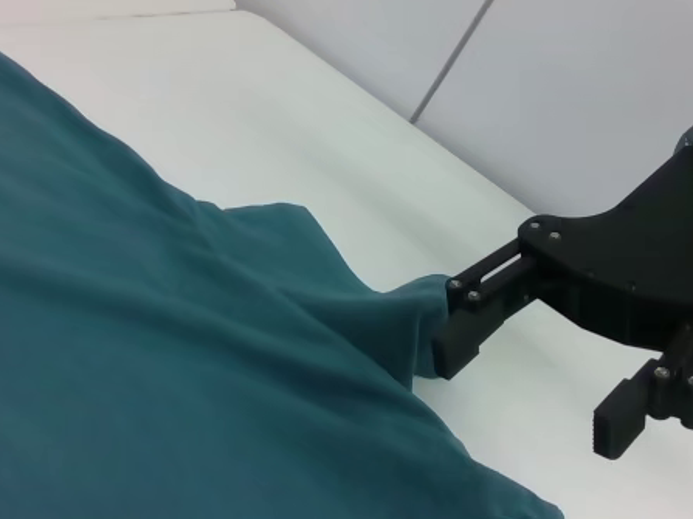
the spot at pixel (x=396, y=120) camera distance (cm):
82.3
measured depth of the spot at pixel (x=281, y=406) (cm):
40.4
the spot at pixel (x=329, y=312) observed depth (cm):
45.7
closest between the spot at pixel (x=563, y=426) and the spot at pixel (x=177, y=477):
spot at pixel (x=177, y=477)
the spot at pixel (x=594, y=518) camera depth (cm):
47.5
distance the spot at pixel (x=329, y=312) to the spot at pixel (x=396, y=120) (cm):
39.7
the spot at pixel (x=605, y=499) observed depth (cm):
49.6
